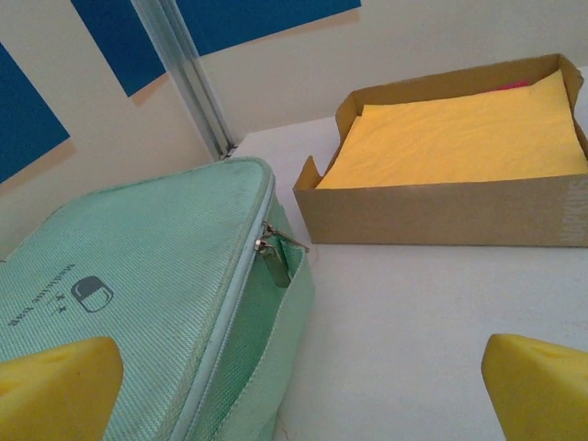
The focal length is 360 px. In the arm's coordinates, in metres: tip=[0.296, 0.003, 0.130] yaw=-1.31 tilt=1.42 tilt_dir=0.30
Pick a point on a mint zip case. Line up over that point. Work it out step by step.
Mint zip case: at (120, 304)
Going straight down, the gripper lands: below the picture
Error right in the picture ≈ -0.112 m
Error up in the picture ≈ 0.077 m
Picture right, in the arm's axes = (cos(yaw), sin(yaw)) = (cos(-1.31), sin(-1.31)) = (0.258, -0.966)
Picture up, in the arm's axes = (-sin(yaw), cos(yaw)) = (0.966, 0.258)
Move = error right × picture right + error up × picture up = -0.112 × (0.258, -0.966) + 0.077 × (0.966, 0.258) = (0.045, 0.128) m
New position = tip + move = (0.296, 0.003) + (0.045, 0.128) = (0.341, 0.131) m
Length of the move = √(0.045² + 0.128²) = 0.136 m
Lined up to begin with (within 0.02 m)? 0.136 ≥ 0.02, so no
